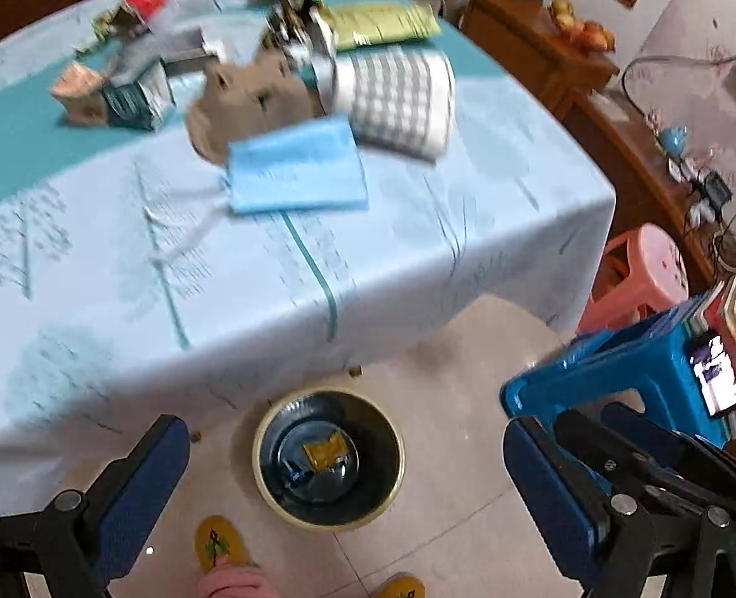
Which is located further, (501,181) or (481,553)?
(481,553)

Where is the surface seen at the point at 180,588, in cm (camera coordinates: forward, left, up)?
(59.0, 38.9, -61.6)

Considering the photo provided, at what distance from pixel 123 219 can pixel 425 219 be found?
0.203m

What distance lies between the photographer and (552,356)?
1.008 metres

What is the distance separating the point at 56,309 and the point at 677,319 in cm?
87.8

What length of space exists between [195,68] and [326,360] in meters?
0.290

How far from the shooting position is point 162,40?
0.926 ft

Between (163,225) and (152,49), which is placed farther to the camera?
(152,49)

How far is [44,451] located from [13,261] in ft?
0.454

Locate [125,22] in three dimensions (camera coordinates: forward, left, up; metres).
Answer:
(0.293, 0.263, 0.316)

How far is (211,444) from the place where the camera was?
749 millimetres

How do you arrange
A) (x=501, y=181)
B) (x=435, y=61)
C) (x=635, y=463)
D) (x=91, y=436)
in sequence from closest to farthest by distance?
(x=635, y=463)
(x=91, y=436)
(x=435, y=61)
(x=501, y=181)

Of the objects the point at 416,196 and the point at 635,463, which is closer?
the point at 635,463

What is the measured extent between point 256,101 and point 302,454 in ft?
2.314

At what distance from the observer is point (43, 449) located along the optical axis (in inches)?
7.38

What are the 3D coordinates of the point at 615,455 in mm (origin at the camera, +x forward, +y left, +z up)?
(127, -102, -62)

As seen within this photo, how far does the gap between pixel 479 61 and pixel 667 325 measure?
1.893 ft

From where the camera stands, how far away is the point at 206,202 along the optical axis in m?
0.235

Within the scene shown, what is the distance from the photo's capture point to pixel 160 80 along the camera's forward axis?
0.776ft

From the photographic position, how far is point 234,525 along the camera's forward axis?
0.686 meters

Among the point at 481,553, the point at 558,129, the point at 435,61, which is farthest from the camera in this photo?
the point at 481,553

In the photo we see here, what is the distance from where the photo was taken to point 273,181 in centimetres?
23.0

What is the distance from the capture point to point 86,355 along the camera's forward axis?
17.9 centimetres
